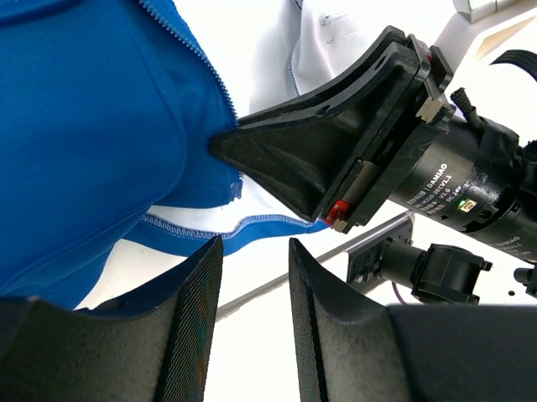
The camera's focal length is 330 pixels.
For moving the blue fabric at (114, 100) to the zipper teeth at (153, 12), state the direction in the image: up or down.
up

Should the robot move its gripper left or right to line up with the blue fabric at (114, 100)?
left

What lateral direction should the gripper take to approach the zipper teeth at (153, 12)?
left

